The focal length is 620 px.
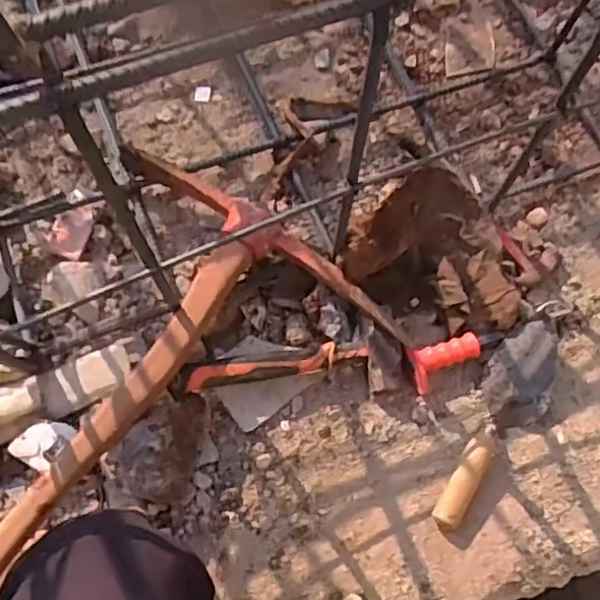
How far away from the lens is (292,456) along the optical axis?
30.43 inches

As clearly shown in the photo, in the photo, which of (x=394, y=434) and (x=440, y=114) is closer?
(x=394, y=434)

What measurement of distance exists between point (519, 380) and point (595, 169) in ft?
1.092

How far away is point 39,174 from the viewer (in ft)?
2.948

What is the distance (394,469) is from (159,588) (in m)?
0.420

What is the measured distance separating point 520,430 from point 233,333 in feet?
1.257

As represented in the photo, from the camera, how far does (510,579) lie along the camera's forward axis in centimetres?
71.3

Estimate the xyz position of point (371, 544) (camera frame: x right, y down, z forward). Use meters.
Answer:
(0.085, 0.291, 0.733)

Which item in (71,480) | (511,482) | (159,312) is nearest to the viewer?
(71,480)

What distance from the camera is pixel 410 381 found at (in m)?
0.795

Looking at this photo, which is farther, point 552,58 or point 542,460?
point 552,58

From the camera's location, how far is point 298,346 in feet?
2.646

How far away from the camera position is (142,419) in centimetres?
71.6

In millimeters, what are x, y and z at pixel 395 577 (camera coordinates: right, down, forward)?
(111, 323, 717)

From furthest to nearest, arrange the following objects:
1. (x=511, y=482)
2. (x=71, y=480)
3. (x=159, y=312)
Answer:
(x=159, y=312) → (x=511, y=482) → (x=71, y=480)

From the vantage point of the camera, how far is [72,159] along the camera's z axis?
0.907 meters

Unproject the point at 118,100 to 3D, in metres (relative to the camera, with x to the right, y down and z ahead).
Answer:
(-0.273, -0.300, 0.926)

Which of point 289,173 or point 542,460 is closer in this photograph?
point 542,460

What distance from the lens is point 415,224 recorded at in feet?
2.538

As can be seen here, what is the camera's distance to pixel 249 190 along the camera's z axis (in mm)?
886

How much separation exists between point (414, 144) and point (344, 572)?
549 millimetres

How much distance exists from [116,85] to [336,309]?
476 mm

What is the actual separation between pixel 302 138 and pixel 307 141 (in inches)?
0.78
